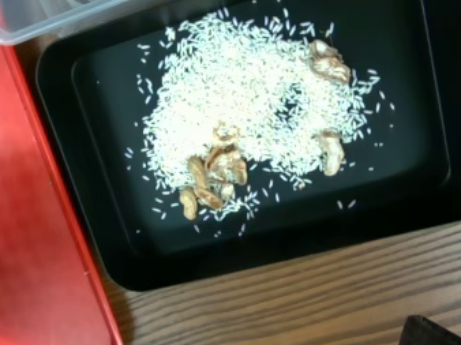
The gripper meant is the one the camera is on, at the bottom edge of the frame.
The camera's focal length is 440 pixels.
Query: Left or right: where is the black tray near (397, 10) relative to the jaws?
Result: Right
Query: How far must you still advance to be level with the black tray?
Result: 24.1 cm
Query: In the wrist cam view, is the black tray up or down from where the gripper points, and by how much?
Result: 4.9 cm up
